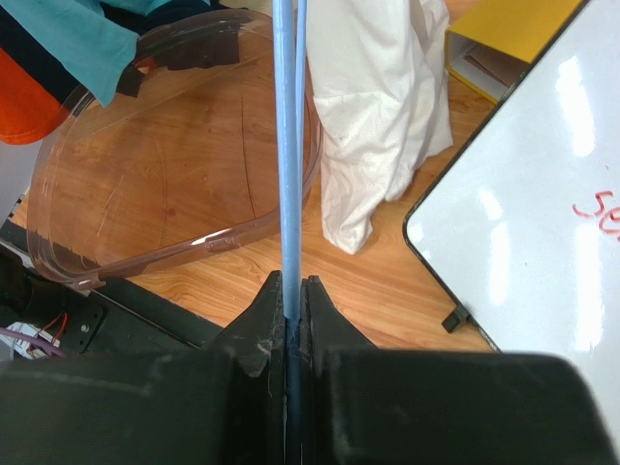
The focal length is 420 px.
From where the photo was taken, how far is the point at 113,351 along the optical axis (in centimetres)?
56.5

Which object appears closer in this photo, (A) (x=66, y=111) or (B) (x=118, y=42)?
(B) (x=118, y=42)

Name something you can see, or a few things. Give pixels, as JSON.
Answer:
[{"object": "hanger", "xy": [286, 145]}]

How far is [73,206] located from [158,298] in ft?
0.88

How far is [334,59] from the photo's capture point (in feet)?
1.22

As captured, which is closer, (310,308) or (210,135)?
(310,308)

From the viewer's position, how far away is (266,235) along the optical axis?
499mm

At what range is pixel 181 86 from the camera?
67.2 centimetres

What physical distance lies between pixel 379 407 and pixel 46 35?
59.0 cm

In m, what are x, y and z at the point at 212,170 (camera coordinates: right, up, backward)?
(-0.146, 0.092, -0.618)

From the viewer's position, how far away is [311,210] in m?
0.54

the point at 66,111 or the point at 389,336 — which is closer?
the point at 389,336

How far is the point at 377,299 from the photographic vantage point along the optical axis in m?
0.47

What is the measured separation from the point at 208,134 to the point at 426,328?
1.410 ft

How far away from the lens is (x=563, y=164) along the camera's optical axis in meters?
0.34

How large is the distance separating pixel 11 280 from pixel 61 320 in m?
0.11

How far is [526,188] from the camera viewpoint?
35.8 centimetres

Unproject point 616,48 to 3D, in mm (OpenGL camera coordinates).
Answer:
(222, 134, -305)
